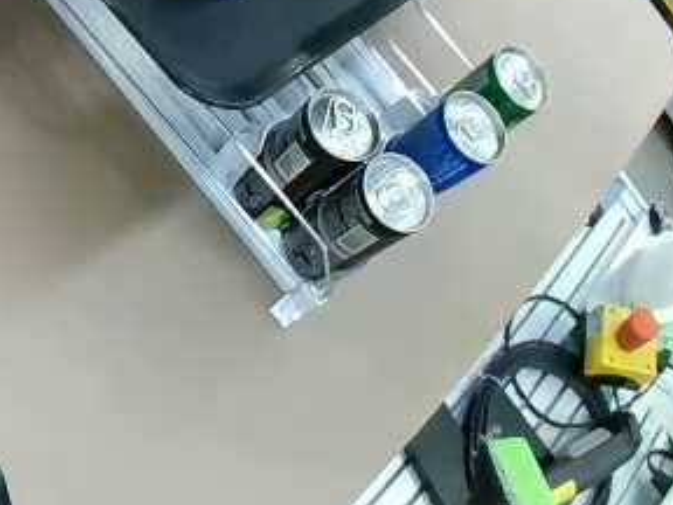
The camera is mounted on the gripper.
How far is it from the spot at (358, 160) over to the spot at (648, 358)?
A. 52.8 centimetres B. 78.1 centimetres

A

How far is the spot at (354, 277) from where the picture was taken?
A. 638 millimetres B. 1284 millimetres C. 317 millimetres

A

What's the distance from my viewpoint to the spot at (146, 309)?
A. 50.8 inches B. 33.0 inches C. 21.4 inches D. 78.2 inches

C

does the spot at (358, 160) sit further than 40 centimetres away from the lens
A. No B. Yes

B

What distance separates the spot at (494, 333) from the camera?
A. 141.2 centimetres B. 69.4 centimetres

B

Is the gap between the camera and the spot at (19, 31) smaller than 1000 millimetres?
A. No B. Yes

B

